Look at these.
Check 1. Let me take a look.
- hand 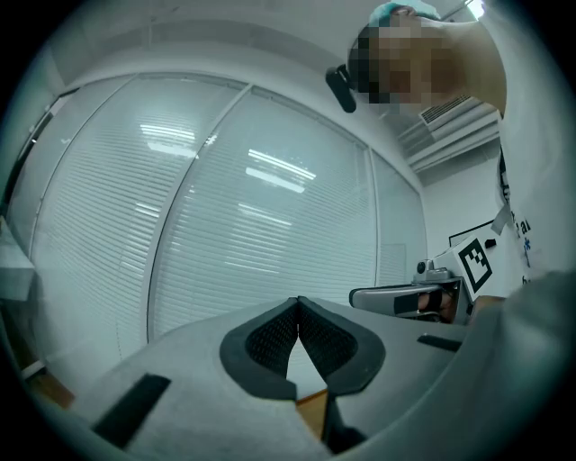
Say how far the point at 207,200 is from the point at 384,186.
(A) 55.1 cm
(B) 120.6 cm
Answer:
B
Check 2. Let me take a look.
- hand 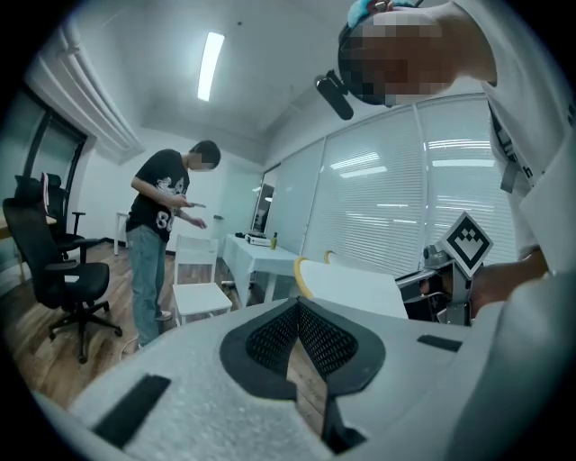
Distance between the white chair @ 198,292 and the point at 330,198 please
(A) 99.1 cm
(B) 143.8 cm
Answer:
B
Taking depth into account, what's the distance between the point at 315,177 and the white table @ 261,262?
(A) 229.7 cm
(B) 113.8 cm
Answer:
B
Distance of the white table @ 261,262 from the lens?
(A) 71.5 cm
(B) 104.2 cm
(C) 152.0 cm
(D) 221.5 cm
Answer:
B
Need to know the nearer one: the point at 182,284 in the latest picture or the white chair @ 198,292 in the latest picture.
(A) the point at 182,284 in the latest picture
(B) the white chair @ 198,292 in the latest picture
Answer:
B
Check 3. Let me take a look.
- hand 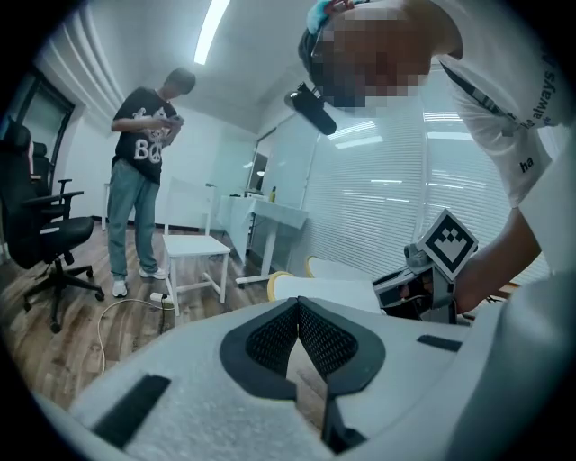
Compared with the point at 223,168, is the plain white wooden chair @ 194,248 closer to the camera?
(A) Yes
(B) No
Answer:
A
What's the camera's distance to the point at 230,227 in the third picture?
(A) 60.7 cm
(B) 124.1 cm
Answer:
B
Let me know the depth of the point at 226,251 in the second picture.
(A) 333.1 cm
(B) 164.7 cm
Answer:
B
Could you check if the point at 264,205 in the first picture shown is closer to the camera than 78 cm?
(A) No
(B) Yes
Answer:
B
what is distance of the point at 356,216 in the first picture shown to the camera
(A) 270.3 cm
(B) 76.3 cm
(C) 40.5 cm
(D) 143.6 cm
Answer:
B
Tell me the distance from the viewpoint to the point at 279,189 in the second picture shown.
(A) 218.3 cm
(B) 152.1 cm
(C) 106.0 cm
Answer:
A
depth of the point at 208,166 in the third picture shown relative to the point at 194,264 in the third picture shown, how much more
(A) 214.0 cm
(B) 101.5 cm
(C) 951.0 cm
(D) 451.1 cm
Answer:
B
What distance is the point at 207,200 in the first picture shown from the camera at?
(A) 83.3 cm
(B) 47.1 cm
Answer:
B
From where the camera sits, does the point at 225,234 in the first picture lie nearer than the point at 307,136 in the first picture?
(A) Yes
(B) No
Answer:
A
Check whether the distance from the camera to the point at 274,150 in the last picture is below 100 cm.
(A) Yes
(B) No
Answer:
B
